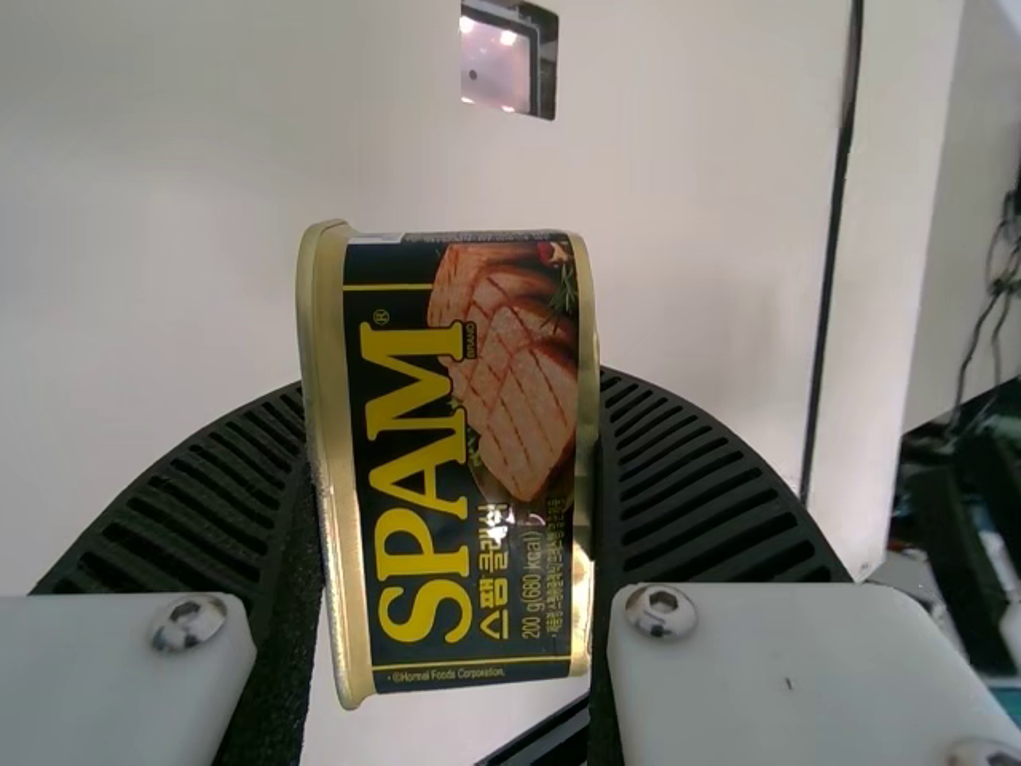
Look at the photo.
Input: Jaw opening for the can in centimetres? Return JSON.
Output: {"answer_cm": 5}
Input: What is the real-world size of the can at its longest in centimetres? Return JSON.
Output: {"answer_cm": 8}
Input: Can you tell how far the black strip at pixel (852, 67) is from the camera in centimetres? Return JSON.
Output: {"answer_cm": 55}
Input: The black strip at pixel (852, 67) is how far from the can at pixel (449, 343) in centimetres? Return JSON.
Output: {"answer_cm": 61}
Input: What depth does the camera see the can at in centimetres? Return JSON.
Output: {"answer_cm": 10}
